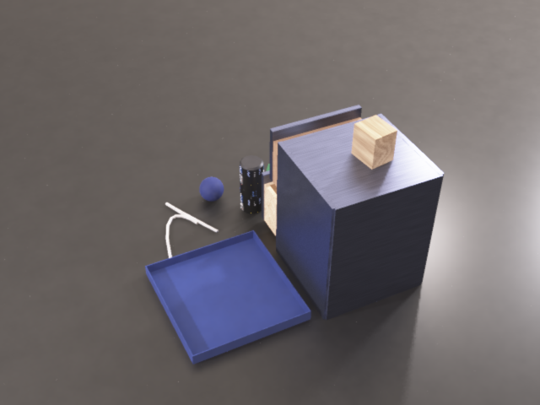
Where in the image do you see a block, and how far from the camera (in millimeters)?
[374, 142], 1362 millimeters

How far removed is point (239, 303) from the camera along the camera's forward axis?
153.0cm

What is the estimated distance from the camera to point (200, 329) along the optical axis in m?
1.478

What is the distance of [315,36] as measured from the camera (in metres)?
2.384

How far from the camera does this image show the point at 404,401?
1360 mm

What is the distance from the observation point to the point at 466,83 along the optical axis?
85.87 inches

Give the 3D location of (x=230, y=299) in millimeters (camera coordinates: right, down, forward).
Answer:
(-79, 197, 1537)

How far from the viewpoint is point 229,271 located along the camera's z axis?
1598mm

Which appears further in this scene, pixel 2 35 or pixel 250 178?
pixel 2 35

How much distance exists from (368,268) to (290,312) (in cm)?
18.2

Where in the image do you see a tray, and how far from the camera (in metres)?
[226, 295], 1.546 metres

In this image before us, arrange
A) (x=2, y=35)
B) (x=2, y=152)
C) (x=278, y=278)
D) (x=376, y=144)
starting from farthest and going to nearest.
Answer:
(x=2, y=35)
(x=2, y=152)
(x=278, y=278)
(x=376, y=144)

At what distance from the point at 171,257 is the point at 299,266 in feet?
0.893

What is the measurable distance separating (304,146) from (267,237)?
30.3 cm

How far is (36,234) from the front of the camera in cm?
168.3

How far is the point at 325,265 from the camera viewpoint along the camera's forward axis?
141.5 centimetres

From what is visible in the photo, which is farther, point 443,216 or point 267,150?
point 267,150

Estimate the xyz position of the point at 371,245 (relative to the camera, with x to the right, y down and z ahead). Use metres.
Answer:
(0.190, 0.080, 1.420)

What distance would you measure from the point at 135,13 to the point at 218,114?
2.179ft
